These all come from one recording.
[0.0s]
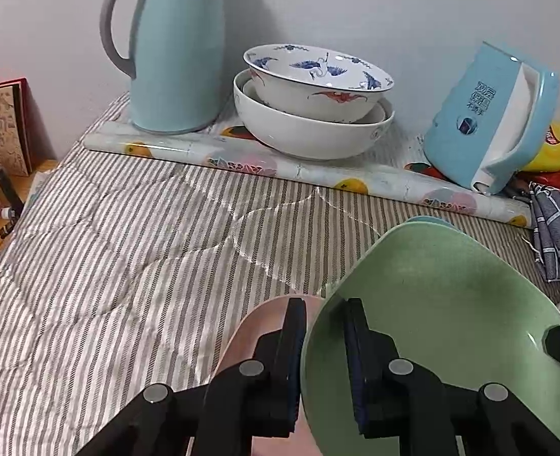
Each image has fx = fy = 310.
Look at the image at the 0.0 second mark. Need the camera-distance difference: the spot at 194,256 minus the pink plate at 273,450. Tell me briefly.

By about 0.099 metres.

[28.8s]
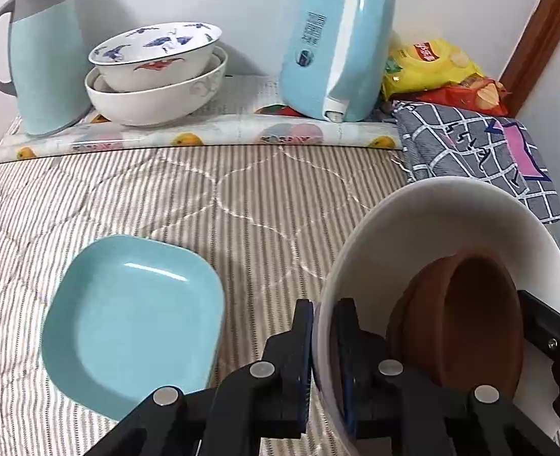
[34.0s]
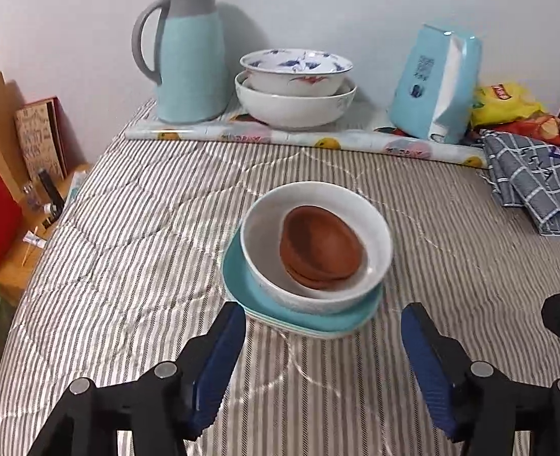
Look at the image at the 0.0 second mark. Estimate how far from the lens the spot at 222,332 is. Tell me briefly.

0.227 metres from the camera.

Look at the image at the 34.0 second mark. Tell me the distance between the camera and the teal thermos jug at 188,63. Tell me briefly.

It's roughly 0.424 metres from the lens.

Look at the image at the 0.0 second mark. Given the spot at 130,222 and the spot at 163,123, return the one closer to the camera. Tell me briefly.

That would be the spot at 130,222.

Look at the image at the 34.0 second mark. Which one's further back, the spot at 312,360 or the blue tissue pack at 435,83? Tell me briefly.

I'd go with the blue tissue pack at 435,83.

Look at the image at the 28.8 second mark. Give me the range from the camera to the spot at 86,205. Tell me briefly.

It's 0.301 metres away.

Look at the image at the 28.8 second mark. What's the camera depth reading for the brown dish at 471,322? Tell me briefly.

0.111 metres, roughly.

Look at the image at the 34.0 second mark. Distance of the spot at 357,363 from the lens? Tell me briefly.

I'd estimate 0.247 metres.

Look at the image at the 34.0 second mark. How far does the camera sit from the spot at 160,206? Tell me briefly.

About 0.373 metres.

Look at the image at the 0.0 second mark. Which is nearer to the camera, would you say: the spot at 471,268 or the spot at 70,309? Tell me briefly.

It looks like the spot at 471,268 is nearer.

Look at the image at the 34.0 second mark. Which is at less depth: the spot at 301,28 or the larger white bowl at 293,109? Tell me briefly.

Going with the larger white bowl at 293,109.

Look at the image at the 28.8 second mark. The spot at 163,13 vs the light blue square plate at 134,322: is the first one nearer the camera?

No.

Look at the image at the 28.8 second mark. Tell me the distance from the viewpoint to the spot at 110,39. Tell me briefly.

0.342 metres from the camera.

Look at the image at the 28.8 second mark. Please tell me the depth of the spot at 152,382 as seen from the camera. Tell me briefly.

Roughly 0.202 metres from the viewpoint.

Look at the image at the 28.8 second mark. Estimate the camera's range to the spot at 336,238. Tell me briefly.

0.307 metres or so.

